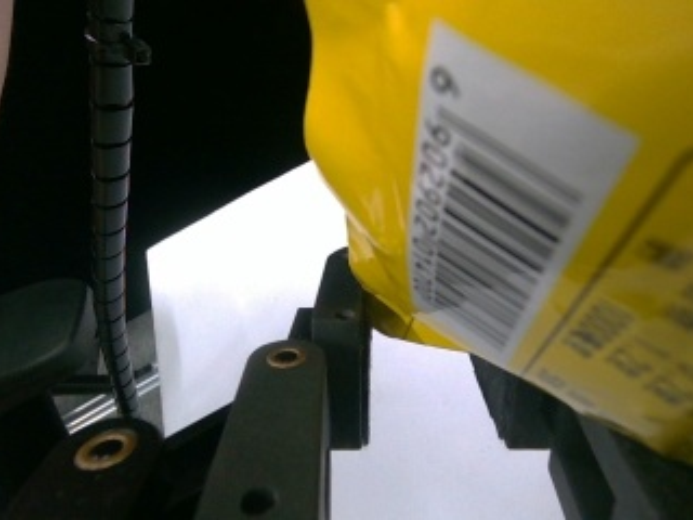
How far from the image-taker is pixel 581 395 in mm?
57

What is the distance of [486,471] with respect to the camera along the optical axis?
19.6 centimetres

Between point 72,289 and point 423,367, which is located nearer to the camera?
point 423,367

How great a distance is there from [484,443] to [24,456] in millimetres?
298

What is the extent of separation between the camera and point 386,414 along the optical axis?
233mm

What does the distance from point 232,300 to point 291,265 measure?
47 millimetres

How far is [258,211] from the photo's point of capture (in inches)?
15.96

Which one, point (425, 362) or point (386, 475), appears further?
point (425, 362)

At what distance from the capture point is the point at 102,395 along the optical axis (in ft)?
4.191

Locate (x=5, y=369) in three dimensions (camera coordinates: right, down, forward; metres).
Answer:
(-0.179, 0.058, 0.261)

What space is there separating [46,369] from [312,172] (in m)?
0.241

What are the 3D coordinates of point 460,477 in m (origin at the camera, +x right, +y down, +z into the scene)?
(0.049, 0.094, 0.199)

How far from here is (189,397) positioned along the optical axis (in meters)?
0.291

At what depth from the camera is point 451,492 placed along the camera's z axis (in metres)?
0.196

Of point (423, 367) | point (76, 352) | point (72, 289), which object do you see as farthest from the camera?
point (72, 289)

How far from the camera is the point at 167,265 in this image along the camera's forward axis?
40.0cm

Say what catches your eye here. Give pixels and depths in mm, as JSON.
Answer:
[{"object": "barcode", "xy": [499, 237], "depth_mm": 49}]
